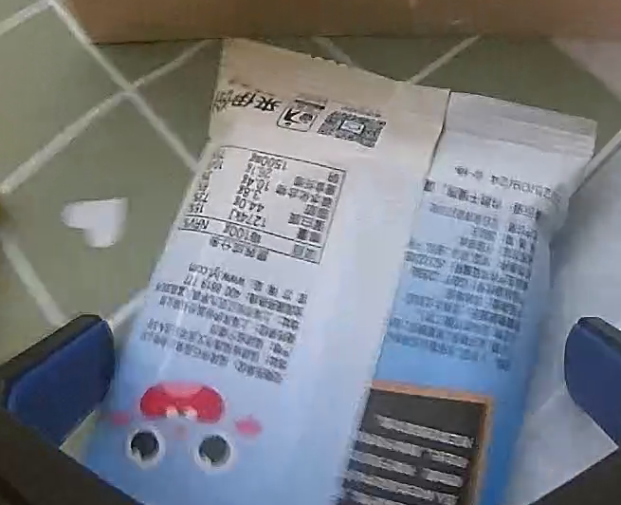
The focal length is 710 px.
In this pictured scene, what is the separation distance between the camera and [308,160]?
6.07 inches

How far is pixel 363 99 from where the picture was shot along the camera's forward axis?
160 millimetres

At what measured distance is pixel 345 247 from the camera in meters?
0.146

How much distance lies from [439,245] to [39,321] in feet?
0.304

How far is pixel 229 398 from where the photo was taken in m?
0.137

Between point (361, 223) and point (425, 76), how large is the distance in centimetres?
5.3

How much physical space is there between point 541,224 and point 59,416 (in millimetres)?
103

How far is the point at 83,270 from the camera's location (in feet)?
0.530

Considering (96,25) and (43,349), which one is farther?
(96,25)

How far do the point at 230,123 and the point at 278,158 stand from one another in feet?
0.049

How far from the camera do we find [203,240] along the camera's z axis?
0.150 meters

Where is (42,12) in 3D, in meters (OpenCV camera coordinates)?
(-0.081, -0.069, 0.191)

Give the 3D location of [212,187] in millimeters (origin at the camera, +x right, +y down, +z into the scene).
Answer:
(-22, -14, 154)

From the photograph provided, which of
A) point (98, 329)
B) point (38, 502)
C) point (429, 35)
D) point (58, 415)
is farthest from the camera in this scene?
point (429, 35)

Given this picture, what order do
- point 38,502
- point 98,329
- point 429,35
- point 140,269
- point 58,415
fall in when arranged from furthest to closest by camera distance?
point 429,35
point 140,269
point 98,329
point 58,415
point 38,502

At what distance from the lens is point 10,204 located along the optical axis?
169mm

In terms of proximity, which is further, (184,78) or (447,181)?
(184,78)

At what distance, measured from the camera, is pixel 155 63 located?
0.182 meters

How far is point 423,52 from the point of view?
0.591ft

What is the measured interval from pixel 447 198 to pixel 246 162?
4.5 cm

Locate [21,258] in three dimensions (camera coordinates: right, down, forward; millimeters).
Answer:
(-71, 3, 163)

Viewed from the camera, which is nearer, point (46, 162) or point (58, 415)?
point (58, 415)

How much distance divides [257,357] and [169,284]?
0.082 ft
